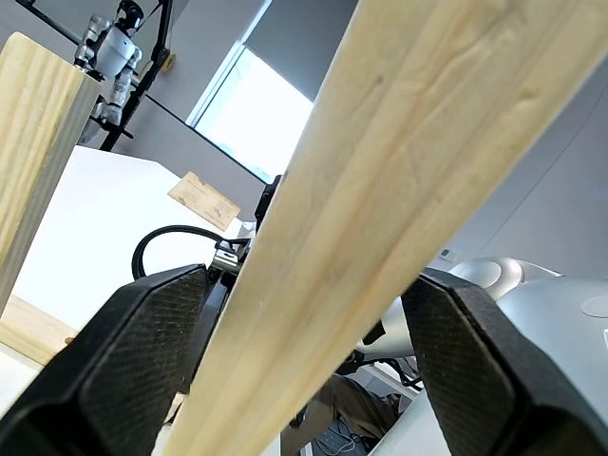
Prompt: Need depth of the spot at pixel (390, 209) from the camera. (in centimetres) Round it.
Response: The depth is 7cm.

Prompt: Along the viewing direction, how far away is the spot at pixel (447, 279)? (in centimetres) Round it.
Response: Maybe 8cm.

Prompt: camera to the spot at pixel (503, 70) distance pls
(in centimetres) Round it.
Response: Looks like 6cm.

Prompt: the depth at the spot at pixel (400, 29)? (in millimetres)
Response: 64mm or so.

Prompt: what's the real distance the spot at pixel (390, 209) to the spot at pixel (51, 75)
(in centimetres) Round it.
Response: approx 17cm

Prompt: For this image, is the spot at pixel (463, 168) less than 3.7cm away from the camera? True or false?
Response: false

